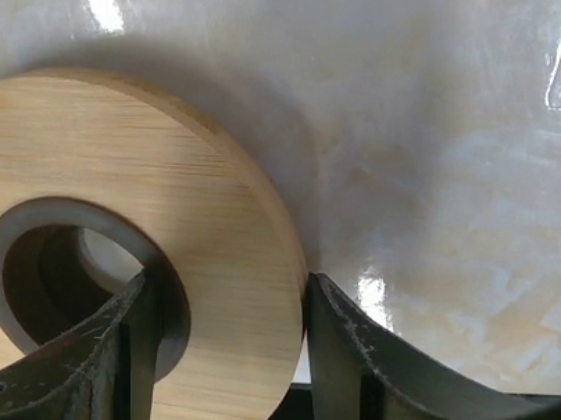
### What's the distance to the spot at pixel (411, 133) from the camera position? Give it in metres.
0.128 m

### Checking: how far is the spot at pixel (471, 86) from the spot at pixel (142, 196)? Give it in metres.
0.077 m

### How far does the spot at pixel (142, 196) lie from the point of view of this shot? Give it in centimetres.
12.5 cm

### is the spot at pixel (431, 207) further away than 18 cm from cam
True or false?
false

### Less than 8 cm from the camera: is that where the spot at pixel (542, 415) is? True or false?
true

